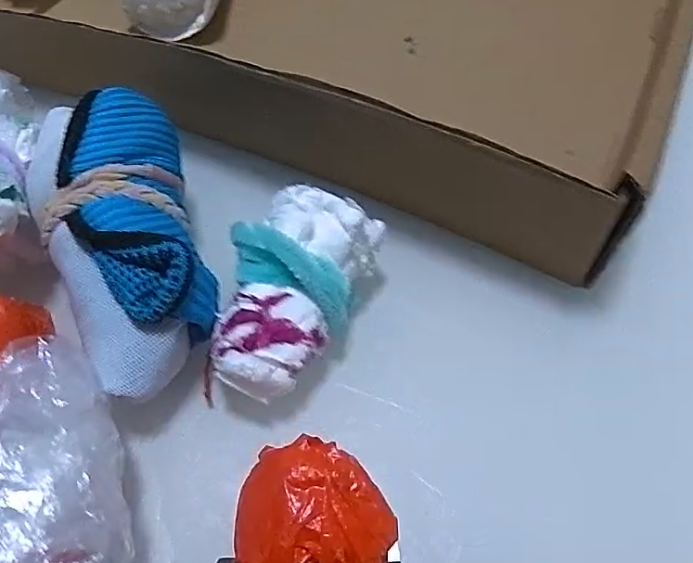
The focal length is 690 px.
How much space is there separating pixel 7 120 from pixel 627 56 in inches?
8.70

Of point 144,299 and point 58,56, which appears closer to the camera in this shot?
point 144,299

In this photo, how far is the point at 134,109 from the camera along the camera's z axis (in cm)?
16.7

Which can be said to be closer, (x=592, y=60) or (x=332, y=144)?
(x=332, y=144)

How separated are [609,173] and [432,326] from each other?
82 mm

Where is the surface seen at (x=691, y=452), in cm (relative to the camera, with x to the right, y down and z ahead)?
(9.5, 4.3, 16.9)

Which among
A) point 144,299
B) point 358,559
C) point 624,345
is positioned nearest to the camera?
point 358,559

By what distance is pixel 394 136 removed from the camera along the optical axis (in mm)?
177

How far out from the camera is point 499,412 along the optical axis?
17.5 cm

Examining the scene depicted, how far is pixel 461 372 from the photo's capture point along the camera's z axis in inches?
7.11

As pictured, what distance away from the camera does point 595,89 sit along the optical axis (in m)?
0.236

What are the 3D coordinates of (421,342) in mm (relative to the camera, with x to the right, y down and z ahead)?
(20, 16, 185)

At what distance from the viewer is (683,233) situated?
20.8cm

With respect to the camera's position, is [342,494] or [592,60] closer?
[342,494]

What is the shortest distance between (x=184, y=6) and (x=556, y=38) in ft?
0.452

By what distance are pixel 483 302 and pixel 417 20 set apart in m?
0.123

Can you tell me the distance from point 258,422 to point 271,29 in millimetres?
154

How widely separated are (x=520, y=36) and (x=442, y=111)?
0.056m

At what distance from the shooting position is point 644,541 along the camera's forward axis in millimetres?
156

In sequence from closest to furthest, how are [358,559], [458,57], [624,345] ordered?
[358,559], [624,345], [458,57]

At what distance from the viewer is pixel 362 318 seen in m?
0.189

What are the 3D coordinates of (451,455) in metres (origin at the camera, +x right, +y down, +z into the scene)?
(0.027, 0.043, 0.168)

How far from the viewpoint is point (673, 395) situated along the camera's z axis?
17.8cm
